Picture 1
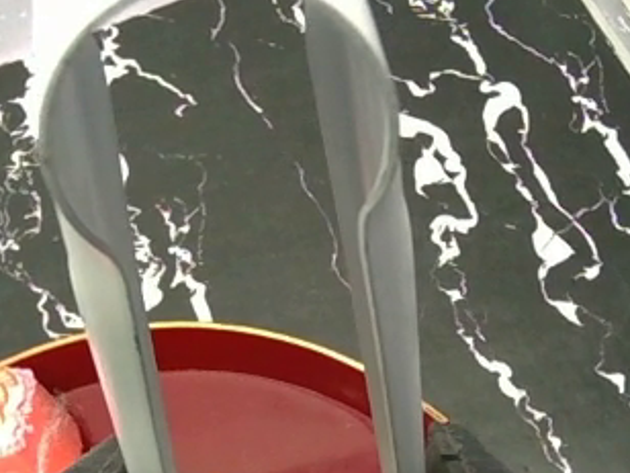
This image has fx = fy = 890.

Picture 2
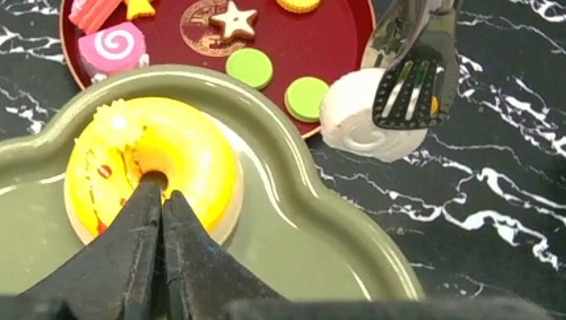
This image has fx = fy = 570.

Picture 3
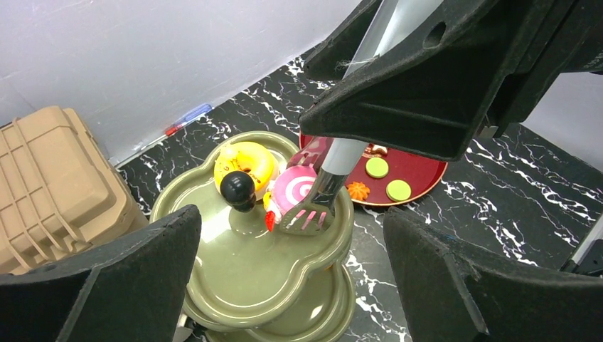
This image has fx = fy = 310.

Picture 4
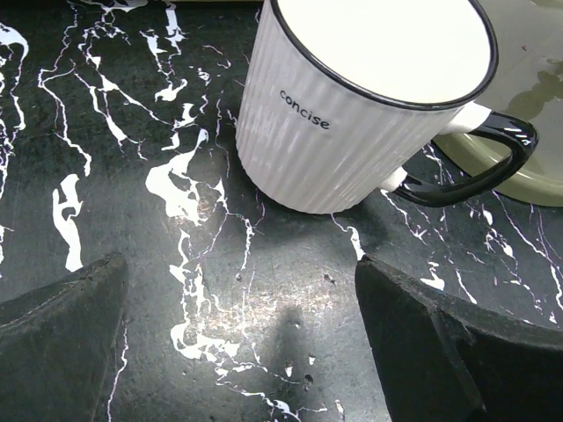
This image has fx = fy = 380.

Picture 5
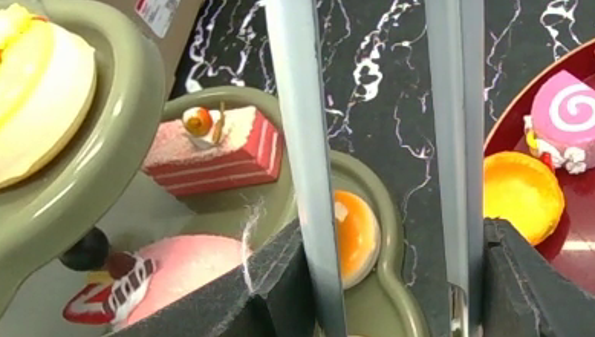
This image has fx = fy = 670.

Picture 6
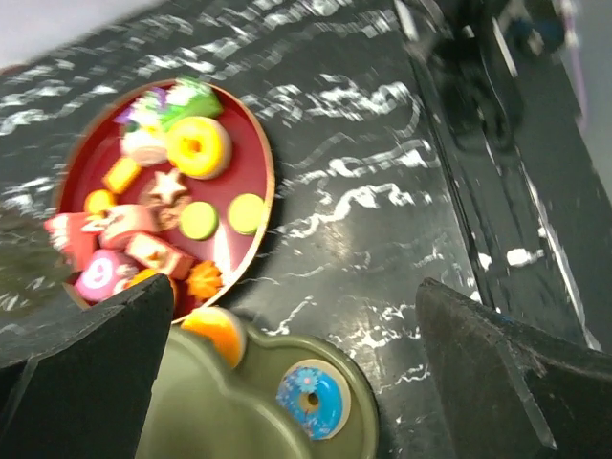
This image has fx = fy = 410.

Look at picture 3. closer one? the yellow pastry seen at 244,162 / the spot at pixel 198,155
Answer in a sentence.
Looking at the yellow pastry seen at 244,162 and the spot at pixel 198,155, the camera sits closer to the yellow pastry seen at 244,162.

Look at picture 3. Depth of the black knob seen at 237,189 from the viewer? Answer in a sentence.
From where the picture was taken, the black knob seen at 237,189 is about 251 mm away.

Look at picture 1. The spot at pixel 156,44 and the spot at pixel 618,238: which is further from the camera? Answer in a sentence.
As for the spot at pixel 156,44 and the spot at pixel 618,238, the farther away is the spot at pixel 156,44.

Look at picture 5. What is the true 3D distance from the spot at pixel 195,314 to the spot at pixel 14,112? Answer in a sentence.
The segment joining the spot at pixel 195,314 and the spot at pixel 14,112 has a length of 175 mm.

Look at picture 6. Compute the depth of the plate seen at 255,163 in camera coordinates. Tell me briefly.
The depth of the plate seen at 255,163 is 476 mm.

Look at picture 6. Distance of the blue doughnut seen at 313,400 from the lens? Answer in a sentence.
The picture puts the blue doughnut seen at 313,400 at a depth of 376 mm.

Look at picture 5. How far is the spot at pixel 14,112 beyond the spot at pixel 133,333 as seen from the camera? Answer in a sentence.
The additional distance from the camera to the spot at pixel 14,112, beyond the spot at pixel 133,333, is 156 mm.

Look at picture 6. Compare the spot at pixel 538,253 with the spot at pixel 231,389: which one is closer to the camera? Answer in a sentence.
Of the spot at pixel 538,253 and the spot at pixel 231,389, the camera is closer to the spot at pixel 231,389.

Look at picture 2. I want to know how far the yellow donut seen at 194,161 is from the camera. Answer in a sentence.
Seen from the camera, the yellow donut seen at 194,161 lies at a depth of 206 mm.

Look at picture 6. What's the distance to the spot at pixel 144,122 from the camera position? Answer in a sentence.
In camera coordinates, the spot at pixel 144,122 has a depth of 478 mm.

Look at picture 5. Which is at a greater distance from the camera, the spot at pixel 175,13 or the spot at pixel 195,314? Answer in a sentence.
Of the pair the spot at pixel 175,13 and the spot at pixel 195,314, the one farther out is the spot at pixel 175,13.

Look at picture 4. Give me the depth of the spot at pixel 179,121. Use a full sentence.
The camera's distance to the spot at pixel 179,121 comes out to 213 mm.

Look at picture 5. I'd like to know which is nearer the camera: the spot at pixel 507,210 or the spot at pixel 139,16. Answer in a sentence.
Depth-wise, of the spot at pixel 507,210 and the spot at pixel 139,16, the nearer is the spot at pixel 507,210.

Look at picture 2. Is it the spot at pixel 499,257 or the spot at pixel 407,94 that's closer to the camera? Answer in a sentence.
Looking at the spot at pixel 499,257 and the spot at pixel 407,94, what sits nearer the lens is the spot at pixel 407,94.

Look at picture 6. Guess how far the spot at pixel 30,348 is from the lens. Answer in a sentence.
From the lens, the spot at pixel 30,348 is about 82 mm away.

